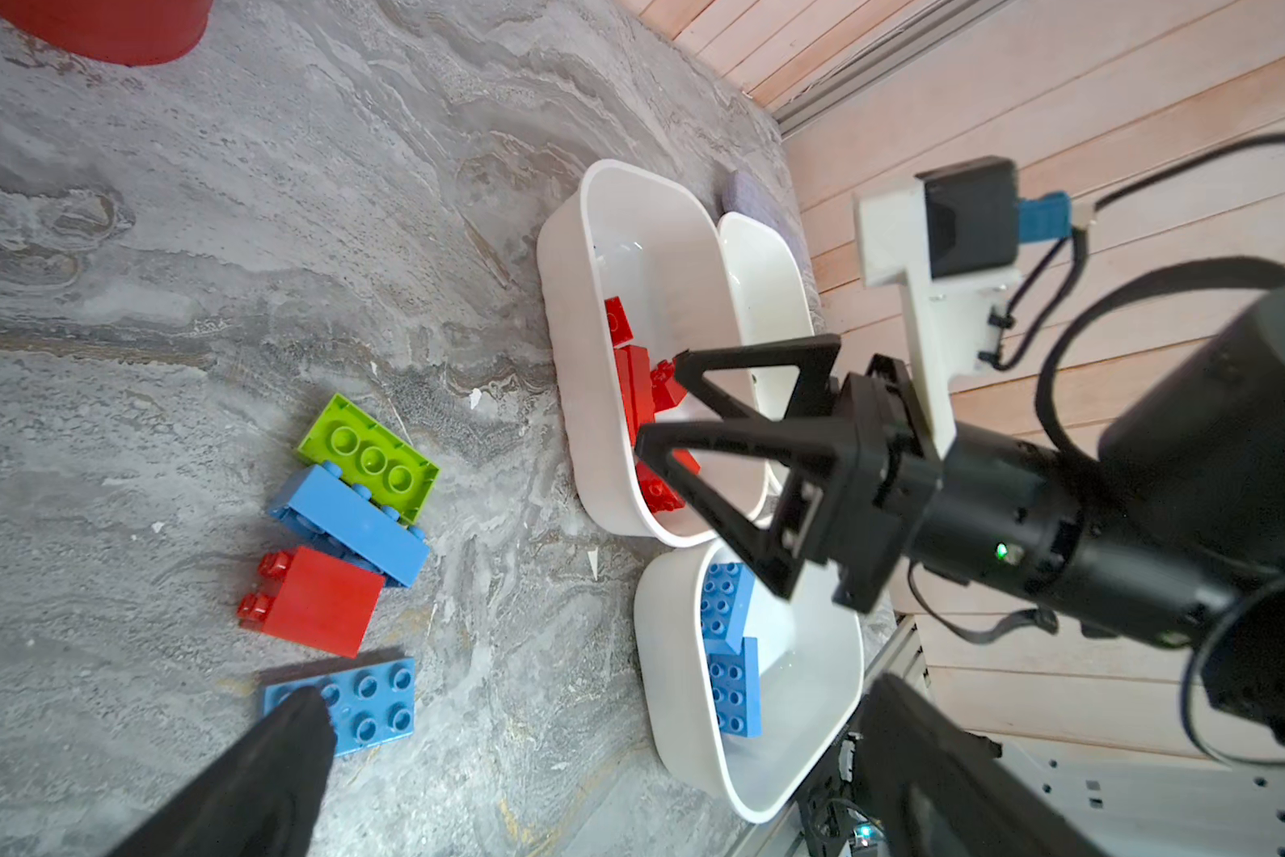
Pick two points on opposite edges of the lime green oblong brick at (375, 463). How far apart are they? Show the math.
Physical size ≈ 6.4 cm
Edge pixels: (314, 422), (426, 497)
Size in the image = √((426 − 314)² + (497 − 422)²) = 135 px
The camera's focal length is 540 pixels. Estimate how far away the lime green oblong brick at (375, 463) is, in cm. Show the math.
Depth = focal length × physical size ÷ size in the image = 540 × 6.4 ÷ 135 = 25.6 cm
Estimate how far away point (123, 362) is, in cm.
21.4
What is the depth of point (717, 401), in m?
0.281
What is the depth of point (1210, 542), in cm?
16.3
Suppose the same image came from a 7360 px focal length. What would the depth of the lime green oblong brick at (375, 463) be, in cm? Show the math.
Depth = focal length × physical size ÷ size in the image = 7360 × 6.4 ÷ 135 = 348.9 cm
